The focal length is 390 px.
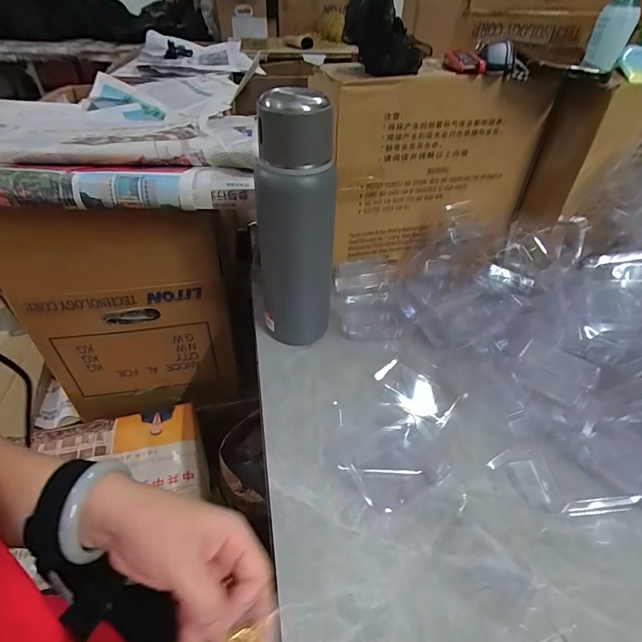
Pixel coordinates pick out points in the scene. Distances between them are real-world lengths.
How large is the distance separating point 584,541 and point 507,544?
66 mm

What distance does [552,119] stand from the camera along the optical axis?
1.624ft

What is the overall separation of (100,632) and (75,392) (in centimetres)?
50.4

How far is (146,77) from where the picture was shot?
109.0 centimetres

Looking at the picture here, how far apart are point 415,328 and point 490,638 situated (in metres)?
0.314

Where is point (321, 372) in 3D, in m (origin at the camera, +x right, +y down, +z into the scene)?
(0.000, 0.061, 0.469)

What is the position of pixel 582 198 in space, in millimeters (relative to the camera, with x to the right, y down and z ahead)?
(332, -156, 498)

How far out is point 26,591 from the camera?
0.205 meters

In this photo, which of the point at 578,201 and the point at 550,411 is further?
the point at 578,201

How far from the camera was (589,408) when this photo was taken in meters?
0.386

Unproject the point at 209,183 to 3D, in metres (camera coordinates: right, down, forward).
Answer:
(-0.133, -0.164, 0.466)

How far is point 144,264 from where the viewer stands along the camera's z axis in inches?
22.91

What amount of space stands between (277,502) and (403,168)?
41.0cm

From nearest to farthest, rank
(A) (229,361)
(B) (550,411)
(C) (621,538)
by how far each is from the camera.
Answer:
1. (C) (621,538)
2. (B) (550,411)
3. (A) (229,361)

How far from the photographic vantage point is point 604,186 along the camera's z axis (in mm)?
489

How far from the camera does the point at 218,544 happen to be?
0.263m

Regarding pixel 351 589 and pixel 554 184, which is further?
pixel 554 184

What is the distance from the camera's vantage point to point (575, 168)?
482 mm

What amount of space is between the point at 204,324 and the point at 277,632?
0.512 metres

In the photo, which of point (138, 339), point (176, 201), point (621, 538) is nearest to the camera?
point (621, 538)

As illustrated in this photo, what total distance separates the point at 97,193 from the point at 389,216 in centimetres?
35.8

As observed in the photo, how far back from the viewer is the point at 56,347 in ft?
2.174

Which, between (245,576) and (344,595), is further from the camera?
(344,595)
